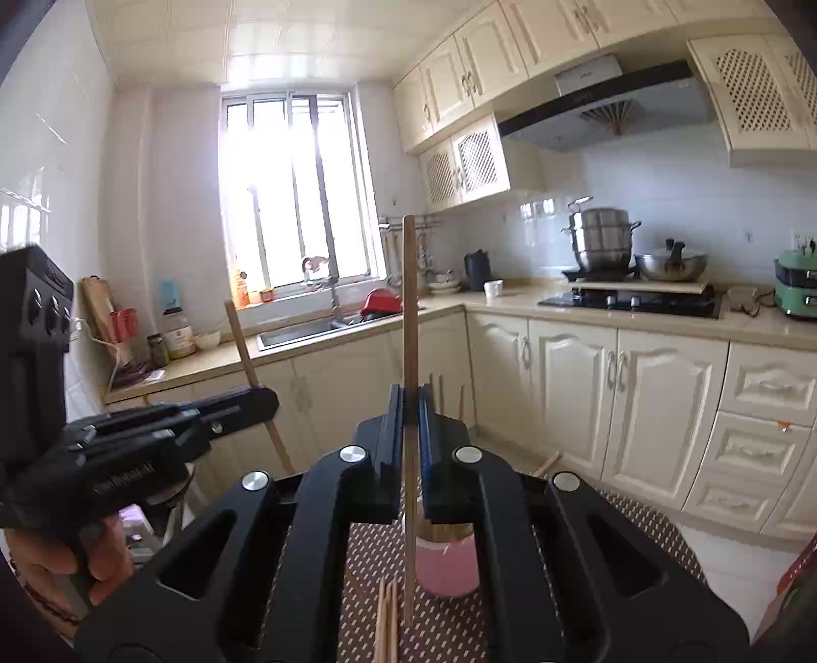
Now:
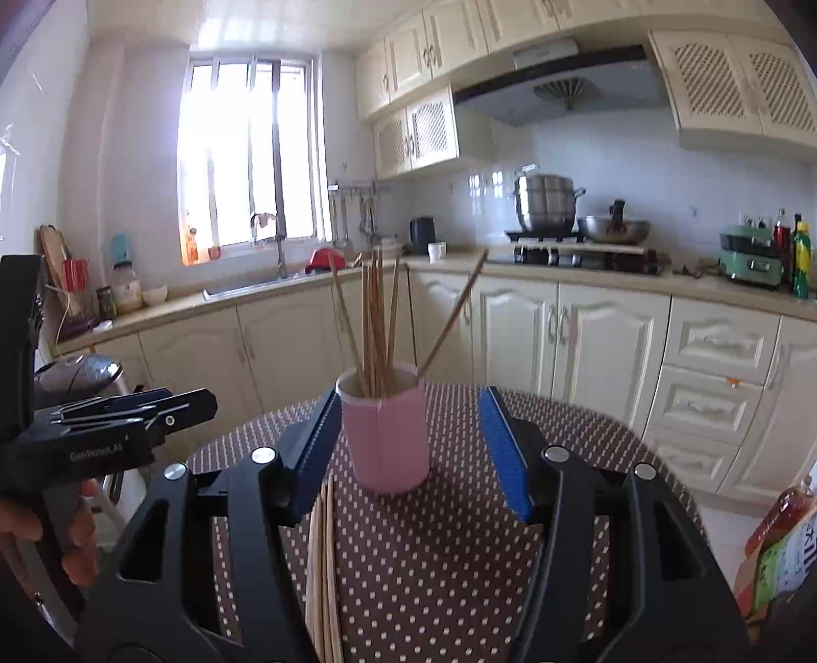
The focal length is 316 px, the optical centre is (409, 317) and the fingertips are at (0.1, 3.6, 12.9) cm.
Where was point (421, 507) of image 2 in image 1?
[476, 610]
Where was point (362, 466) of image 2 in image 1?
[424, 564]
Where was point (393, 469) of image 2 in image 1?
[453, 573]
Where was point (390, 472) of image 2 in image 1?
[450, 576]
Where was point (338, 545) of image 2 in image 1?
[401, 642]
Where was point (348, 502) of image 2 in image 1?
[411, 605]
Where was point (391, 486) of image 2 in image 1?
[451, 590]
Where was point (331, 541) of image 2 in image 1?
[395, 639]
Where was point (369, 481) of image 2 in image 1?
[431, 585]
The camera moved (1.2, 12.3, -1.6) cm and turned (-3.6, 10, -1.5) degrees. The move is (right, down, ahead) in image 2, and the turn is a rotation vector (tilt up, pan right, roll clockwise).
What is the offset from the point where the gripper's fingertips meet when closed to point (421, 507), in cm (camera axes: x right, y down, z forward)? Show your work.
In image 1: (476, 610)
Lens distortion: too large to triangulate
Estimated depth ~ 27.5 cm
Right of the camera ~ 1.2 cm
Down from the camera ~ 19.1 cm
Offset = (right, down, depth) - fingertips = (1.2, 19.1, 27.5) - (0.1, 3.6, 12.9) = (1.1, 15.5, 14.6) cm
Between the fingers? no
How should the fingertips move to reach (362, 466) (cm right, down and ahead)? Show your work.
In image 1: (424, 564)
Lens distortion: too large to triangulate
Estimated depth ~ 29.5 cm
Right of the camera ~ -4.8 cm
Down from the camera ~ 15.3 cm
Offset = (right, down, depth) - fingertips = (-4.8, 15.3, 29.5) - (0.1, 3.6, 12.9) = (-4.9, 11.7, 16.6) cm
Between the fingers? no
